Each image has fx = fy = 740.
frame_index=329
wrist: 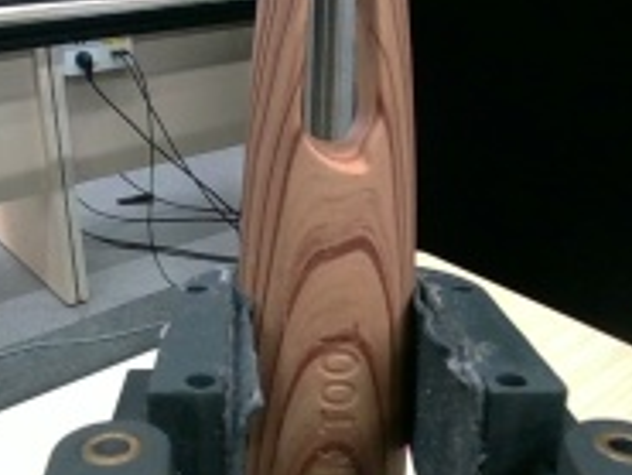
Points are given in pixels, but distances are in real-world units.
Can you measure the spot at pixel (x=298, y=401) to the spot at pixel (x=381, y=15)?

4.9 cm

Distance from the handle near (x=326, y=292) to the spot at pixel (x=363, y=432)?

1.9 cm

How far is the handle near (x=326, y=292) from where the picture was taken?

9.4 cm

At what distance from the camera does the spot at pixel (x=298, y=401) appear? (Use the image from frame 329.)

9.5 cm

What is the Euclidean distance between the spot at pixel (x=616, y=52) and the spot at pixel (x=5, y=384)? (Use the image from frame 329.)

141.6 cm

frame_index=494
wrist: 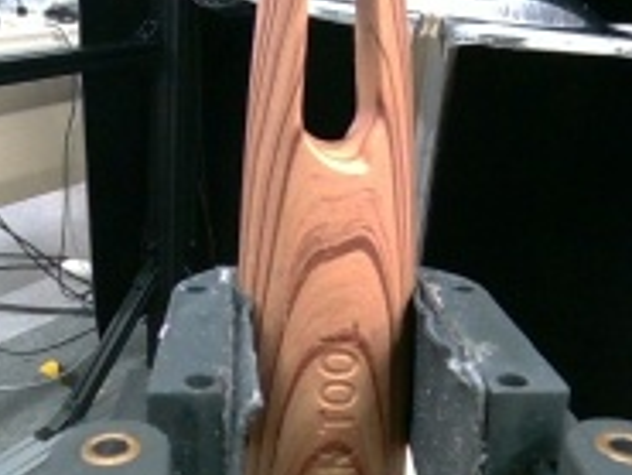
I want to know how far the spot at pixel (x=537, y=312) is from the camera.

133.7 cm

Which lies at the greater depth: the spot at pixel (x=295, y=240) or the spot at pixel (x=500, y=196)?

The spot at pixel (x=500, y=196)

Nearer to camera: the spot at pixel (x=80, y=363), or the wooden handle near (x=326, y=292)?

The wooden handle near (x=326, y=292)

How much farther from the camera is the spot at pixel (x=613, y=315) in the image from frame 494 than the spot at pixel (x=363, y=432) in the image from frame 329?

117.4 cm

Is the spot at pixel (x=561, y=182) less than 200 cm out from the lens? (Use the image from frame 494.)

Yes

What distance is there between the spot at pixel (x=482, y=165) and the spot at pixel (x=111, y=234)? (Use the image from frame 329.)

131.0 cm

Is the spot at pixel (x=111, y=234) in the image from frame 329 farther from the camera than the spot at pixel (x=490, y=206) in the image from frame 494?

Yes

